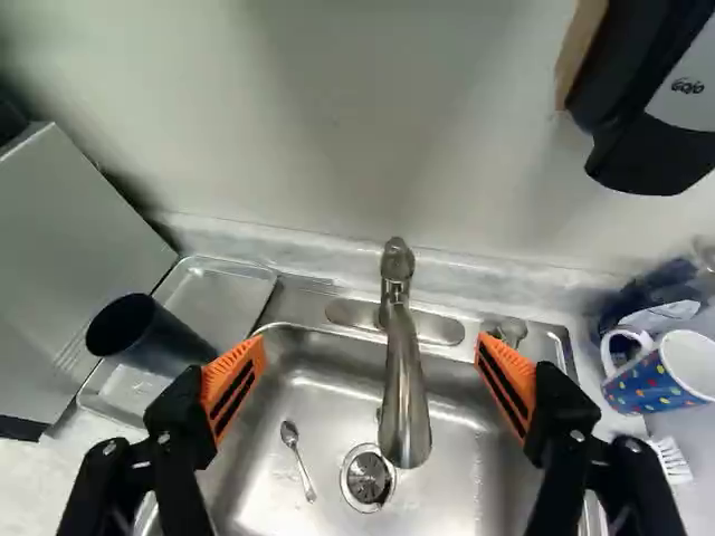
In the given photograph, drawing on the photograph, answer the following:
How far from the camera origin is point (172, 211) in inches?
22.32

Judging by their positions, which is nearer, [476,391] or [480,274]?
[480,274]

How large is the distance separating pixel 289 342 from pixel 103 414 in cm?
31.0

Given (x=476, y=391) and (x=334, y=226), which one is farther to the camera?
(x=476, y=391)

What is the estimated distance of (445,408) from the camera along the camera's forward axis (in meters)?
0.59

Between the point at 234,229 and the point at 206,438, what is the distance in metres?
0.50

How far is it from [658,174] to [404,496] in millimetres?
628

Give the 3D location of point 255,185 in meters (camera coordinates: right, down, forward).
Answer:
(-0.191, -0.160, 0.456)

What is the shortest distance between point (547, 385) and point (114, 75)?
577 mm

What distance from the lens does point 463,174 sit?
0.35m

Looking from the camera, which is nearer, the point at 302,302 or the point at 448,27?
the point at 448,27

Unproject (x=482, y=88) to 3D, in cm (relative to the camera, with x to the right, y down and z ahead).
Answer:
(11.9, -19.8, 27.4)

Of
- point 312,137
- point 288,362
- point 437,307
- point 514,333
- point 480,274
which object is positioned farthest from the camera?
point 288,362

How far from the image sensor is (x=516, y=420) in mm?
131

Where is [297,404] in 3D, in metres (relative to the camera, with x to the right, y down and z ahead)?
(-0.161, 0.292, 0.620)

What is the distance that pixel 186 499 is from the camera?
0.275 feet

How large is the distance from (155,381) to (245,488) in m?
0.28

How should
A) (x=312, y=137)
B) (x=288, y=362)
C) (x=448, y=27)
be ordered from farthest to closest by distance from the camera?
(x=288, y=362) > (x=312, y=137) > (x=448, y=27)

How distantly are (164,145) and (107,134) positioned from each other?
0.11 metres

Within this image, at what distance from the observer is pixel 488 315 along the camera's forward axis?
0.51 metres

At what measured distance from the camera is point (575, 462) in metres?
0.09

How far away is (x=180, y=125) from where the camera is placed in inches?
15.33

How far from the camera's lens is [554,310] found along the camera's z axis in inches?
19.35
